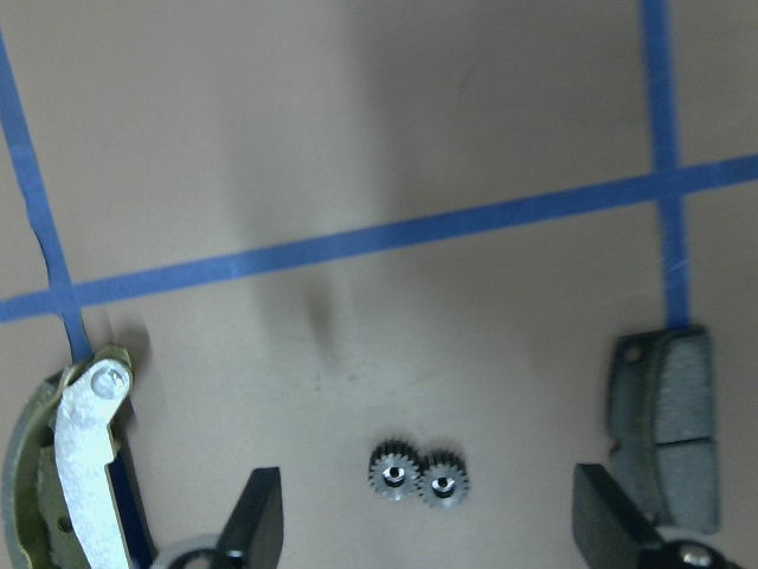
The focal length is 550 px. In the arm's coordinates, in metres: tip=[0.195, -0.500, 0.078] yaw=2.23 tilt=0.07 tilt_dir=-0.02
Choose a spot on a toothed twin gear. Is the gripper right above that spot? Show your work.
Toothed twin gear: pixel (412, 475)
Spot straight below the gripper: (420, 403)
Gap right in the image ≈ -0.003 m
Gap up in the image ≈ -0.029 m
Image right, in the arm's axes = (cos(yaw), sin(yaw)) = (cos(2.23), sin(2.23)) = (-0.612, 0.790)
Image up, in the arm's axes = (-sin(yaw), cos(yaw)) = (-0.790, -0.612)
Move = gap right × image right + gap up × image up = -0.003 × (-0.612, 0.790) + (-0.029) × (-0.790, -0.612) = (0.025, 0.015) m
New position = tip + move = (0.195, -0.500) + (0.025, 0.015) = (0.220, -0.485) m
Length of the move = √(0.025² + 0.015²) = 0.029 m
Lined up (within 0.02 m)? 0.029 ≥ 0.02, so no
